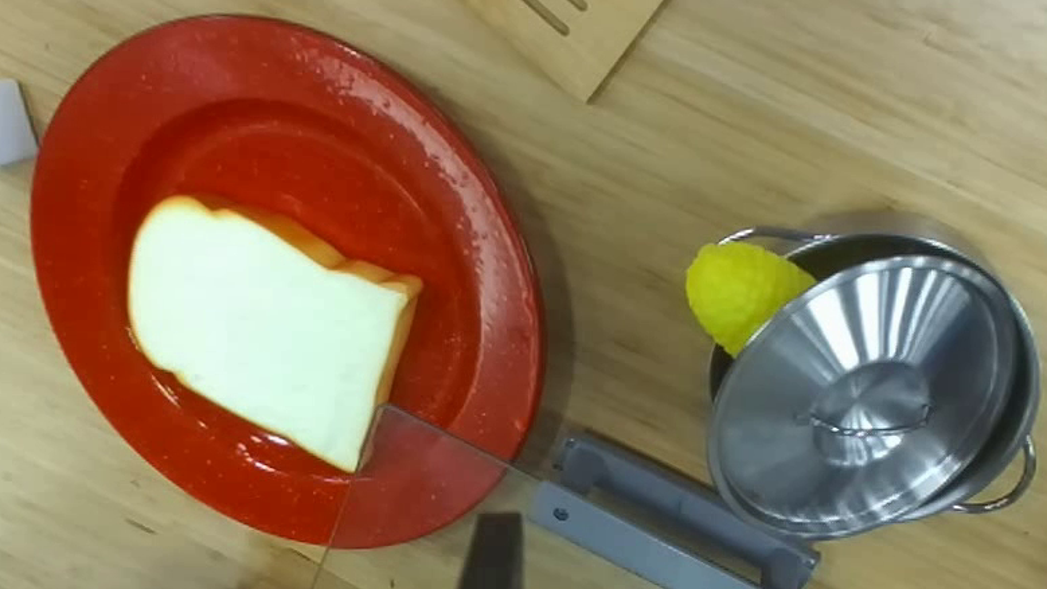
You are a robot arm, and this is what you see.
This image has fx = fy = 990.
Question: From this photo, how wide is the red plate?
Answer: Around 10.2 inches.

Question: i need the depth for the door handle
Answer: Around 16.6 inches.

